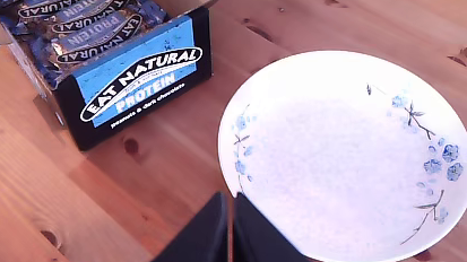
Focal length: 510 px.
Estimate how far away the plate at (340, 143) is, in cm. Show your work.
Actual size ~ 19.1 cm
Edge pixels: (256, 74), (443, 236)
Apparent size = sqrt((443 - 256)**2 + (236 - 74)**2) = 247 px
Depth = focal length * actual size / apparent size = 510 * 19.1 / 247 = 39.4 cm
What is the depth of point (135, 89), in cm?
42.5
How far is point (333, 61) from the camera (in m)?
0.455
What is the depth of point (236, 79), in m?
0.489
